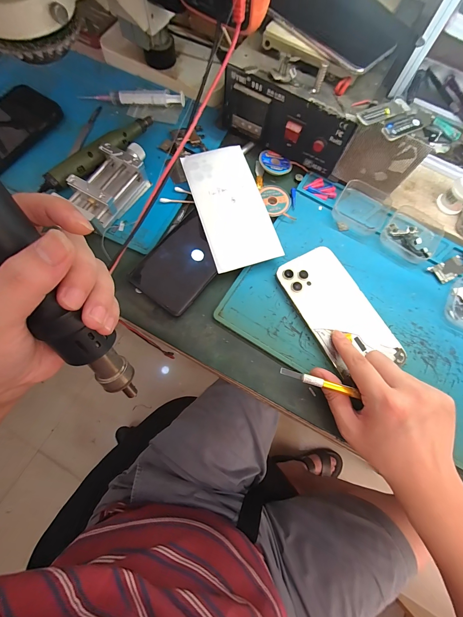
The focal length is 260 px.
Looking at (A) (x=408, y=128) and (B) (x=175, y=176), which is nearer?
(A) (x=408, y=128)

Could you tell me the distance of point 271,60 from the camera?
289 millimetres

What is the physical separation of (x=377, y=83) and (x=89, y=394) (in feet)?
3.537

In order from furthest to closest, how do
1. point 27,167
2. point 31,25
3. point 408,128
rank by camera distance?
point 27,167 > point 408,128 > point 31,25

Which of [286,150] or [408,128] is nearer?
[408,128]

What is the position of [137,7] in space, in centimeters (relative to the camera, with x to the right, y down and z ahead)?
(-10.0, -31.9, 27.5)

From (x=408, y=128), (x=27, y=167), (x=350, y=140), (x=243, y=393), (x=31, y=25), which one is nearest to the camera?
(x=31, y=25)

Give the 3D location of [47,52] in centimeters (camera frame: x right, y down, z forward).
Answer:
(-16.3, -22.7, 23.1)

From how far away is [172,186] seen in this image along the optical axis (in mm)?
333

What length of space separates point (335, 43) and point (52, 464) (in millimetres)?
1273

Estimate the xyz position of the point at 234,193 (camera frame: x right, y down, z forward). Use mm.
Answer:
(4, -142, 320)

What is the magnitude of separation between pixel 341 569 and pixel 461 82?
80.2 centimetres

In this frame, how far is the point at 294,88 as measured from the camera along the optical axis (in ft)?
0.930

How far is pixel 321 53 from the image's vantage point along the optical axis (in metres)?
0.272

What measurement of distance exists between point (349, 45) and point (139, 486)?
680 mm

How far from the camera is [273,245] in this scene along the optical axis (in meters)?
0.308

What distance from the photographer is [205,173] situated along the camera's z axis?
32.4 cm

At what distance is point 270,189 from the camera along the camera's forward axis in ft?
1.109

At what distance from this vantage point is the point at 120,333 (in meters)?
0.986

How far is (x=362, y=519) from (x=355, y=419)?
402 mm

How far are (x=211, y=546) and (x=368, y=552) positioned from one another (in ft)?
0.994

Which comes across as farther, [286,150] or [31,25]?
[286,150]

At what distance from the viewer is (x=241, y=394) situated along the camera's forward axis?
0.455m
